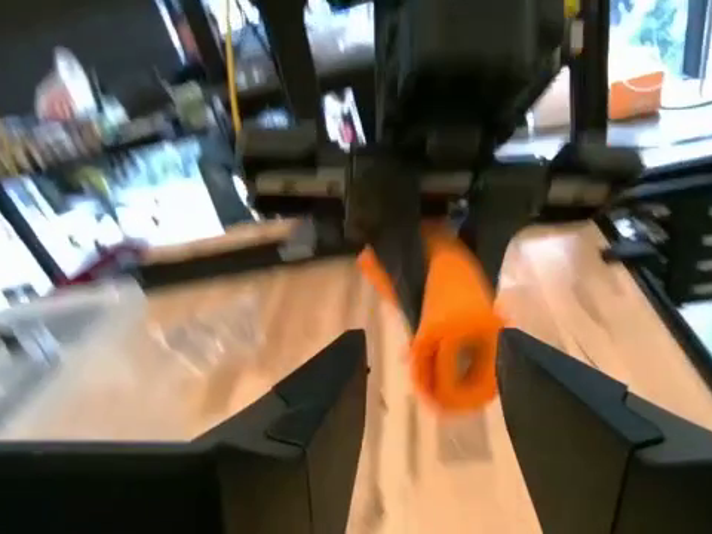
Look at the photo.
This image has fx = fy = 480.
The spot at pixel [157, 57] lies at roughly 3043 mm from the camera.
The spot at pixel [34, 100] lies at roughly 3146 mm from the camera.
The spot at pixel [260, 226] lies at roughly 857 mm from the camera.
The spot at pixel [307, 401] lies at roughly 72 mm from the camera.
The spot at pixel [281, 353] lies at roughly 569 mm from the camera.
